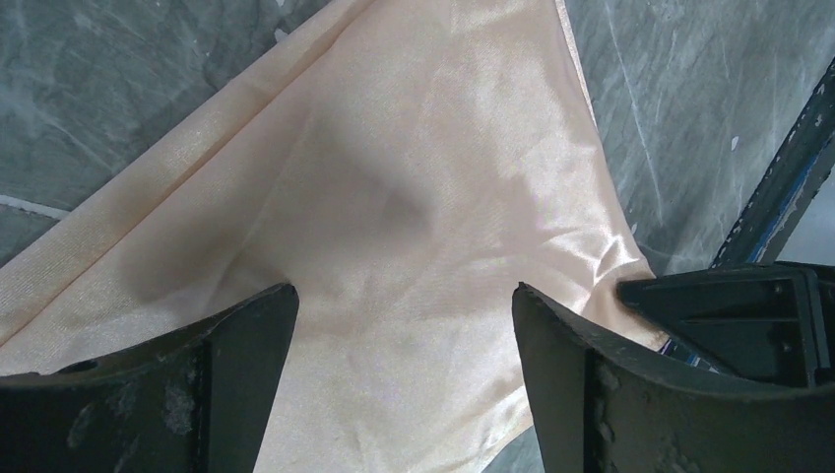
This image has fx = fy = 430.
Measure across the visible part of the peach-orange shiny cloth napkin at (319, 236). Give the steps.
True size ≈ 25.0 cm
Opposite edges: (44, 236), (631, 236)
Apparent size = 631 - 44 = 587 px
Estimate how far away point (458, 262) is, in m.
0.190
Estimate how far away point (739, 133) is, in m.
0.288
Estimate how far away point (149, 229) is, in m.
0.123
